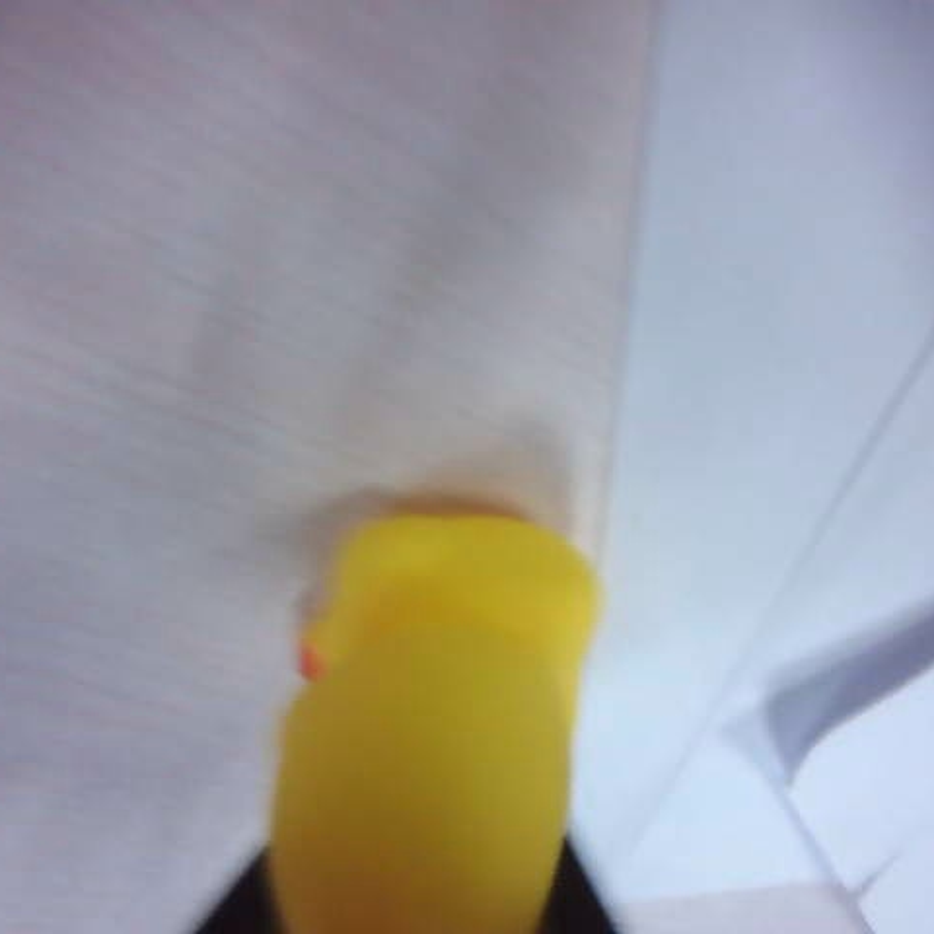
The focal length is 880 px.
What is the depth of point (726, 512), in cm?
12.2
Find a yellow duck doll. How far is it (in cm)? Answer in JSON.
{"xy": [423, 759], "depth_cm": 7.9}
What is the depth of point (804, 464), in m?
0.120
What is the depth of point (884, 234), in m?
0.106
